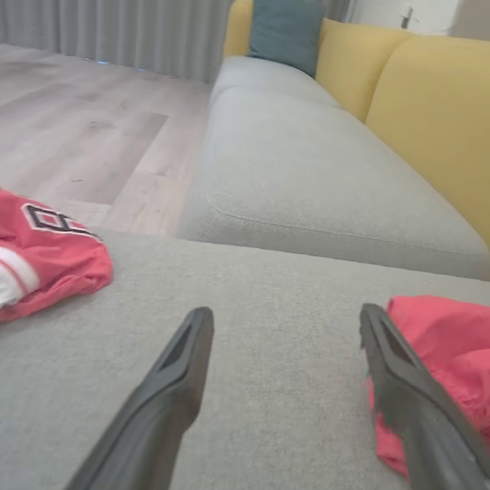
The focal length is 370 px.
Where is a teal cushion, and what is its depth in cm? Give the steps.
Location: (286, 21)
Edge pixels: (251, 27), (319, 37)
Size in pixels = √((319 - 251)² + (37 - 27)²) = 69 px
Real size ≈ 44.1 cm
Distance from the camera = focal length × real size / size in pixels = 370 × 44.1 / 69 = 236.5 cm
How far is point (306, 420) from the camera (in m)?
0.241
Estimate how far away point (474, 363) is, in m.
0.199
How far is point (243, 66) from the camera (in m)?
1.978
